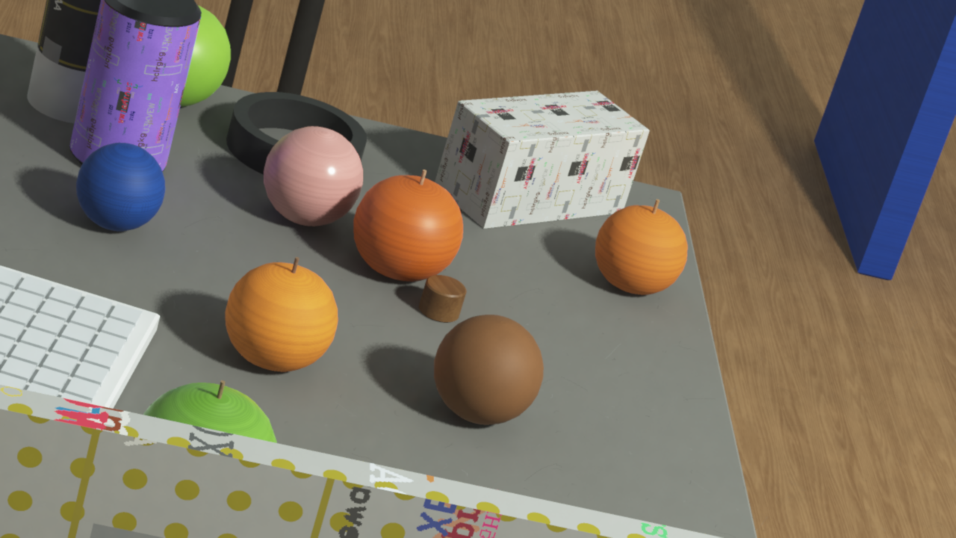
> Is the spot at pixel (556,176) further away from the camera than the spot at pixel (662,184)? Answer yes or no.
no
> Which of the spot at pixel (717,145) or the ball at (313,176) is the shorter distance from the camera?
the ball at (313,176)
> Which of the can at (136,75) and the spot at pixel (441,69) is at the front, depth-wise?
the can at (136,75)
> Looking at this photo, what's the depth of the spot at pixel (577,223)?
186 cm
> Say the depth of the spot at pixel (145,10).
168 cm
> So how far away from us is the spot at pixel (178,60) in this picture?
170 cm
